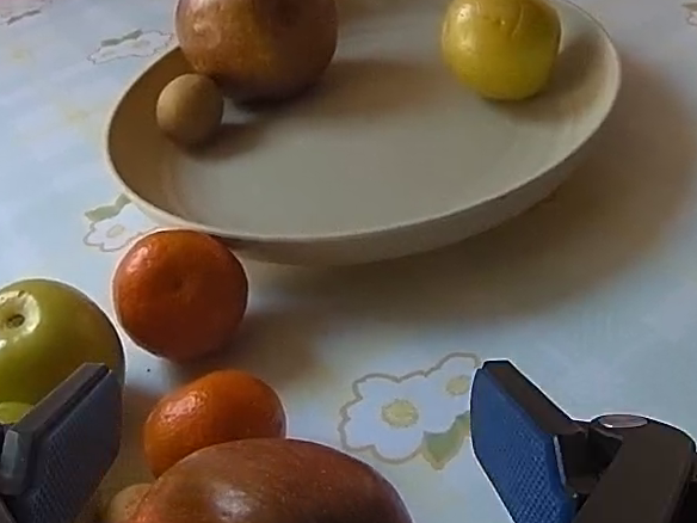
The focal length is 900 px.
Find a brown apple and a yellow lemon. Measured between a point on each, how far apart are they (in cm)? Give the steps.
Brown apple: pixel (259, 26), depth: about 35.0 cm
Yellow lemon: pixel (501, 38), depth: about 32.1 cm
Offset in the image plane: about 9.0 cm
Depth offset = 35.0 - 32.1 = 2.9 cm
Total distance = sqrt(offset in the image plane^2 + depth offset^2) = sqrt(9.0^2 + 2.9^2) = 9.5 cm
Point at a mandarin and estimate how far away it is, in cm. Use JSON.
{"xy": [180, 295], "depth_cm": 25.1}
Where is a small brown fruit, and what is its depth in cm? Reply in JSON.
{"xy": [191, 110], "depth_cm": 35.4}
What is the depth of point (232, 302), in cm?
25.8
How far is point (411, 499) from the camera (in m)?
0.209
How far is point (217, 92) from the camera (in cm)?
36.0
